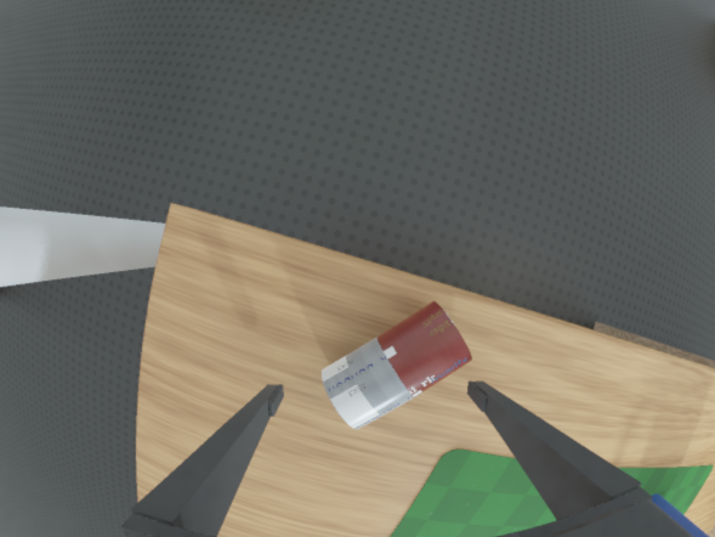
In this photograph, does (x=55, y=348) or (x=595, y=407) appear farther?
(x=55, y=348)

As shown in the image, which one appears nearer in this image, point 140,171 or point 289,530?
point 289,530

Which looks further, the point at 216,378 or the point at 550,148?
the point at 550,148

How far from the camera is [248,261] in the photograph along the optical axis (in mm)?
159

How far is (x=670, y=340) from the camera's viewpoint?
836 millimetres

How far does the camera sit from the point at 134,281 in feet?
2.536

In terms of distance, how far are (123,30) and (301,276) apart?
1218mm

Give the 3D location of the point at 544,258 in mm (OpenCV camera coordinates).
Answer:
(499, -26, 798)

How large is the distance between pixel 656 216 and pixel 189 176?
143.7 centimetres

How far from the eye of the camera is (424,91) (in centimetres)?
76.1

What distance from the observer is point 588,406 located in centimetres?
17.1

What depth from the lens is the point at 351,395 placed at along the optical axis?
0.132m

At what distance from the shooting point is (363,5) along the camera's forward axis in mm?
737

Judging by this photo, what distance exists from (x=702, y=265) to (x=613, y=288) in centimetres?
59.3

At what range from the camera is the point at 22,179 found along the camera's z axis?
73.4cm

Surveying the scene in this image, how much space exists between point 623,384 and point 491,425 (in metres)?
0.108

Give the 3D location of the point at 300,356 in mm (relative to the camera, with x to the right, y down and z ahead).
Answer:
(-29, 44, 163)
